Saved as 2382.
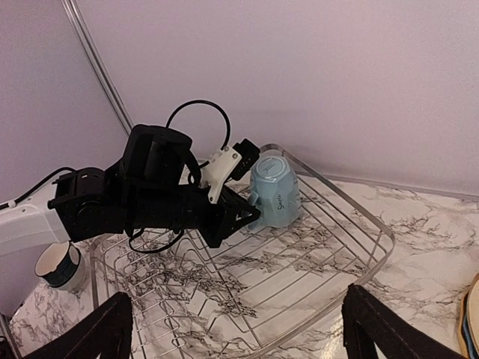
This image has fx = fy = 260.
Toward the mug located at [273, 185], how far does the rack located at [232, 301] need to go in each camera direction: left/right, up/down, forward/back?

right: 0.064 meters, then up: 0.188 meters, then forward: 0.011 meters

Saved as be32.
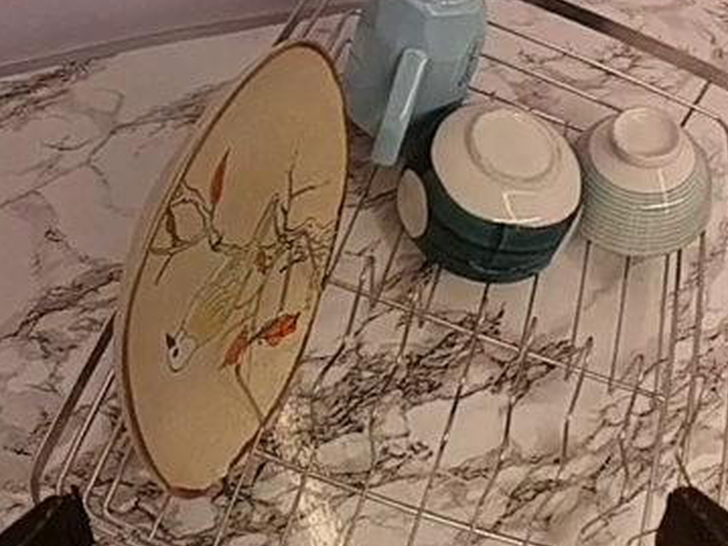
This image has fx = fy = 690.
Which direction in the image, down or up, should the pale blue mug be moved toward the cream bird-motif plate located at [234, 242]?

down

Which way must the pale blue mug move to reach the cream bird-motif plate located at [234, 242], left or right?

left

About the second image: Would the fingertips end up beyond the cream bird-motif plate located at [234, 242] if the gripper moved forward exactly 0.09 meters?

nope

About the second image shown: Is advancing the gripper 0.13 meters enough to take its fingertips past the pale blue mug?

nope

